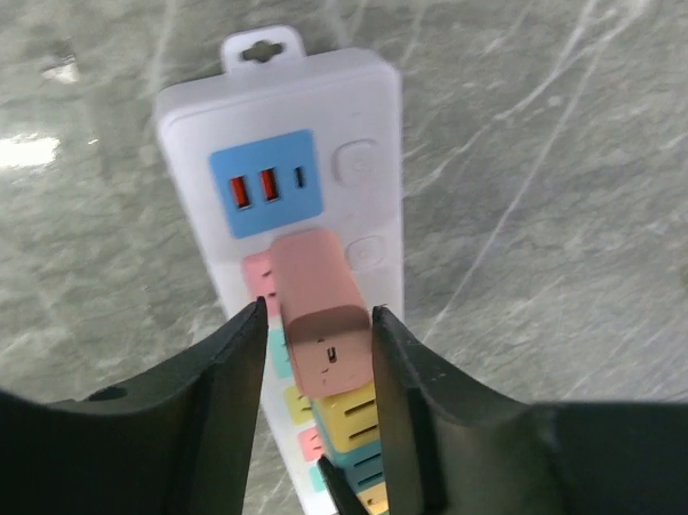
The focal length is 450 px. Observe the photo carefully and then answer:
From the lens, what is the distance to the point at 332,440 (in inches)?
6.82

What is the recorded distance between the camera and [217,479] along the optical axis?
85 millimetres

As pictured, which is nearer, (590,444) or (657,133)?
(590,444)

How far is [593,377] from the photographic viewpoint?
16.68 inches

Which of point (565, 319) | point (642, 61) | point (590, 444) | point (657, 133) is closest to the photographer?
point (590, 444)

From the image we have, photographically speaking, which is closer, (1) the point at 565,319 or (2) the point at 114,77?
(2) the point at 114,77

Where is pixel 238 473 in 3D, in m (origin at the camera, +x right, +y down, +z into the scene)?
(-0.025, 0.050, 0.103)

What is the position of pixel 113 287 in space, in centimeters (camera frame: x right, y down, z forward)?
(-9.6, 1.2, 18.5)

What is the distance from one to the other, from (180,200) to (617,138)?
0.748ft

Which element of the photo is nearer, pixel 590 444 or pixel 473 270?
pixel 590 444

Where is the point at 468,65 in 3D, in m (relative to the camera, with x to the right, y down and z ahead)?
(0.051, -0.079, 0.185)

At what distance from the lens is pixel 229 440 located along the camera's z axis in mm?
93

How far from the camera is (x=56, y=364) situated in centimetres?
19.7

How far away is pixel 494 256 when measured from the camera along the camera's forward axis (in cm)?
26.4

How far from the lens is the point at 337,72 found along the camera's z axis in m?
0.142

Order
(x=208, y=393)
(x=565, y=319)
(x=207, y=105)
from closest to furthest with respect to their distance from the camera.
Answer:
(x=208, y=393), (x=207, y=105), (x=565, y=319)

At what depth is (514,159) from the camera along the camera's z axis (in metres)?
0.225

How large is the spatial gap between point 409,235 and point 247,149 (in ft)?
0.379

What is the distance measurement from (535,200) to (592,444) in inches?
9.40

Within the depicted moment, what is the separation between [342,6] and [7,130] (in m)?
0.117

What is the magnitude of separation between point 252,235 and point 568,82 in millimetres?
165

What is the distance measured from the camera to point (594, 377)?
0.425 metres

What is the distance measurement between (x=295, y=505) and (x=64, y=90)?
0.338 meters
